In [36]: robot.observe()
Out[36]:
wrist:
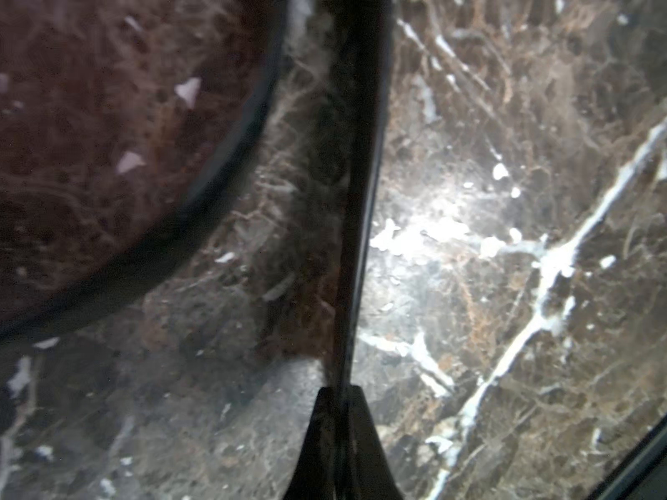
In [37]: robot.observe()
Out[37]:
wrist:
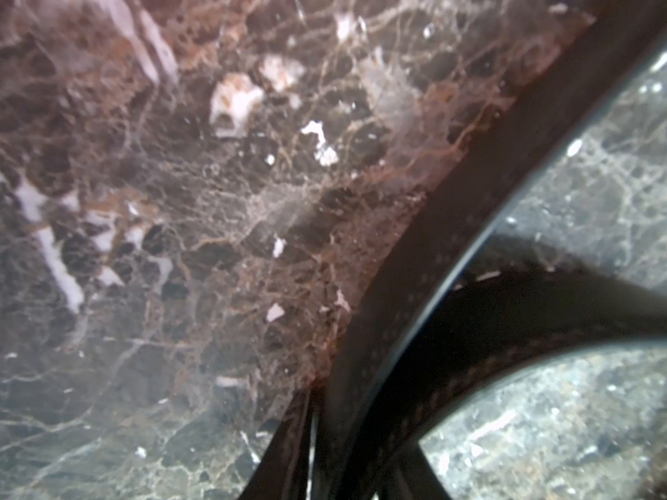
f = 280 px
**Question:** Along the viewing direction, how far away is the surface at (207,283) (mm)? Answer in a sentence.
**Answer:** Measured from the camera, the surface at (207,283) is 88 mm away.

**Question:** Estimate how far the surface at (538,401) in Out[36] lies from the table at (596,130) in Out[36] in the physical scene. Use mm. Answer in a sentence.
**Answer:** As the crow flies, the table at (596,130) in Out[36] to the surface at (538,401) in Out[36] is 110 mm.

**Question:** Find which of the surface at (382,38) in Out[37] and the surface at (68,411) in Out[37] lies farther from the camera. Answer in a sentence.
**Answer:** From the camera's viewpoint, the farther of the surface at (382,38) in Out[37] and the surface at (68,411) in Out[37] is the surface at (68,411) in Out[37].

